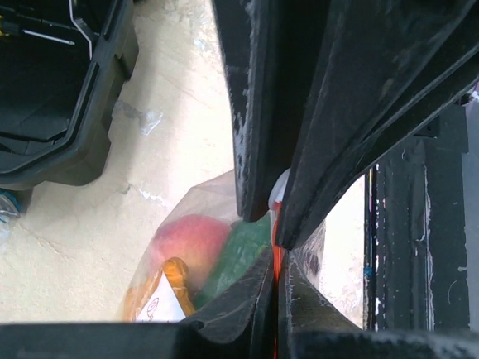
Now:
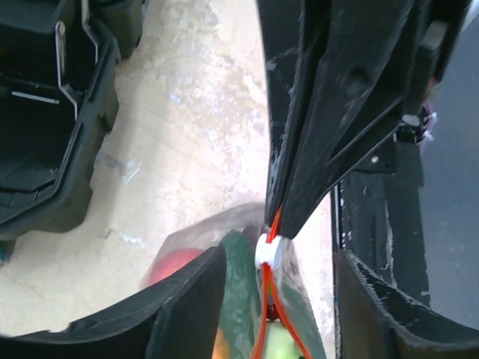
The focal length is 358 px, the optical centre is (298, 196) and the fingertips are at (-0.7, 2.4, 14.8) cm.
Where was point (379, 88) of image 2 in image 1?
[472, 15]
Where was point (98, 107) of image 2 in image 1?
[115, 47]
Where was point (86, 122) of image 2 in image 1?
[102, 62]
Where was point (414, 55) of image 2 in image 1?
out of view
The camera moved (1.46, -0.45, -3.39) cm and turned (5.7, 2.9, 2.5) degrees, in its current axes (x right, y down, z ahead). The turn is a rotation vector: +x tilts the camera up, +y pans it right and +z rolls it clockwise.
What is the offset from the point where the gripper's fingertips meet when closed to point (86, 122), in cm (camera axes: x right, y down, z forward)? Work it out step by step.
In image 1: (102, 62)
Lens distortion: small
Without the rotation = (102, 62) rotated by (-5.7, -2.9, -2.5) degrees = (79, 107)
Parallax in y = 107 - 122 = -15 px
Pixels from centre = 107 - 196 = -89 px
Depth = (focal length · move down - pixels from centre · move ahead) / parallax = (358 · (-0.45) - (-89) · (-3.39)) / (-15) = (-161.1 - 301.71) / (-15) = -462.81 / (-15) = 30.9 cm
Right of the camera ≈ -18.5 cm
Down from the camera ≈ -6.5 cm
From the fingertips = (right, down, depth) - fingertips = (-18.5, -6.5, 30.9) - (-0.7, 2.4, 14.8) = (-17.8, -8.9, 16.1) cm
Would closing now pinch that exact spot? no
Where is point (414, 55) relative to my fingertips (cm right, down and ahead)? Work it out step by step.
In image 1: out of view, so can't triangulate
Depth ≈ 13.0 cm
Right of the camera = (x - centre x) · depth / focal length = (414 - 298) · 13.0 / 358 = 4.2 cm
Down from the camera = (y - centre y) · depth / focal length = (55 - 196) · 13.0 / 358 = -5.1 cm
From the fingertips = (right, down, depth) - fingertips = (4.2, -5.1, 13.0) - (-0.7, 2.4, 14.8) = (4.9, -7.5, -1.8) cm
Would closing now pinch that exact spot? no
